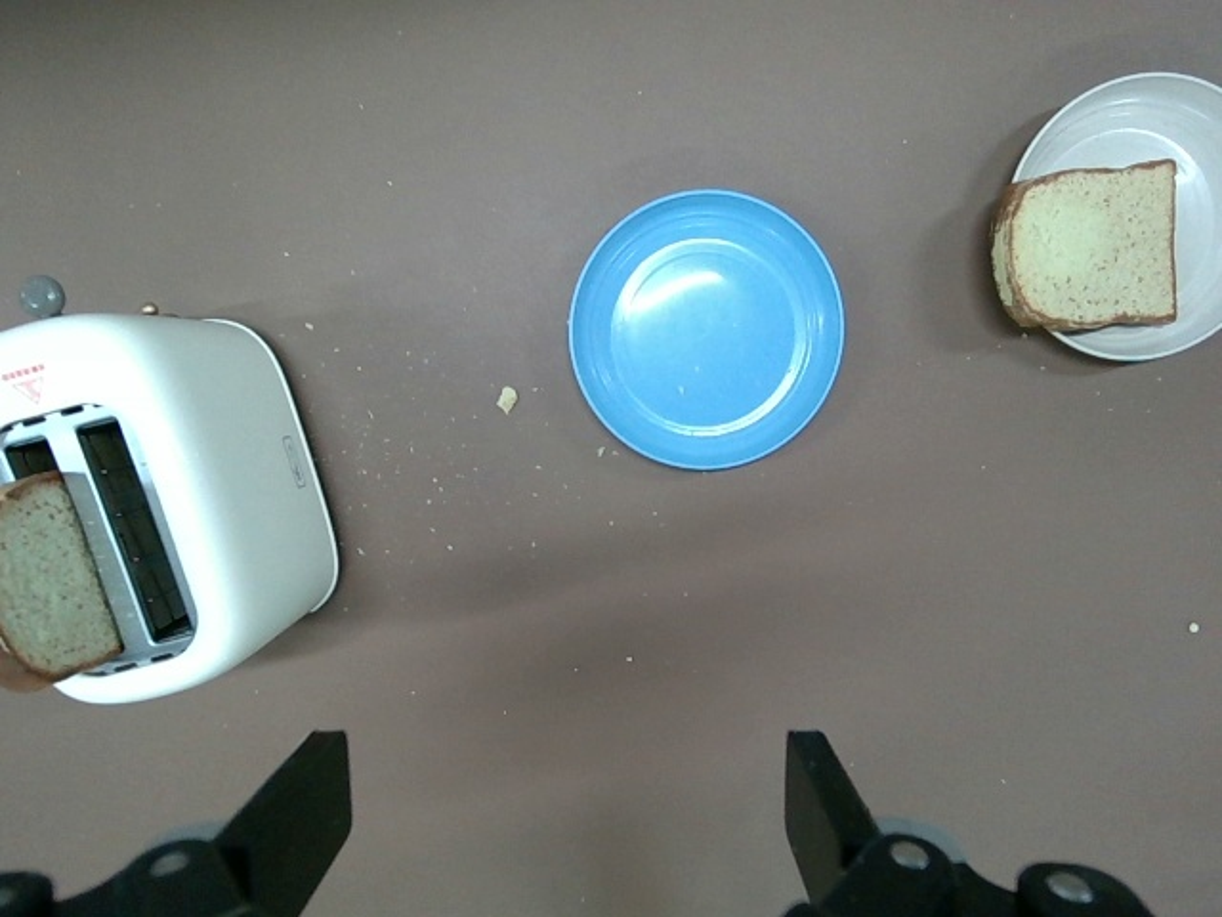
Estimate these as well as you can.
(1) How wide is the plate at (707, 319), so I know how far to open the claw? I need it in cm. Return JSON.
Solution: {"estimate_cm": 19.8}
(2) Depth comparison between the bread slice at (1083, 237) and the toaster: which is farther? Return JSON.
Solution: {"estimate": "bread slice"}
(3) Checking: how far is the plate at (707, 319) from my camera right now? I need it in cm. Return JSON.
Solution: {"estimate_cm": 54.4}
